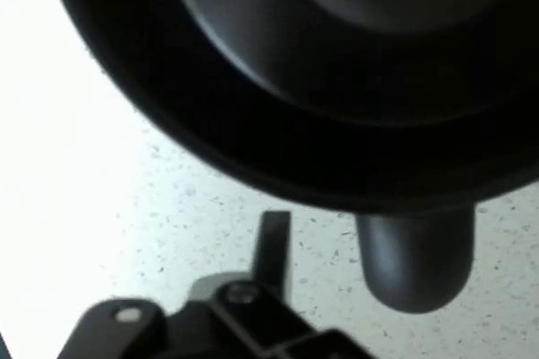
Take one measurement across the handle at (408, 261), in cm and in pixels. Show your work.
Physical size: about 2.7 cm
Endpoints: (362, 266), (472, 256)
Size in pixels = sqrt((472 - 362)^2 + (266 - 256)^2) = 110 px
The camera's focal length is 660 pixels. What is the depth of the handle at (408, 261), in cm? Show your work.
Depth = focal length * physical size / size in pixels = 660 * 2.7 / 110 = 16.2 cm
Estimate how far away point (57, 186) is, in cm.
33.1
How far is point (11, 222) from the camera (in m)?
0.340
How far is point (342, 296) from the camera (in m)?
0.361
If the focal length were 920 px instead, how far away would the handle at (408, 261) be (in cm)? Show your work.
Depth = focal length * physical size / size in pixels = 920 * 2.7 / 110 = 22.6 cm
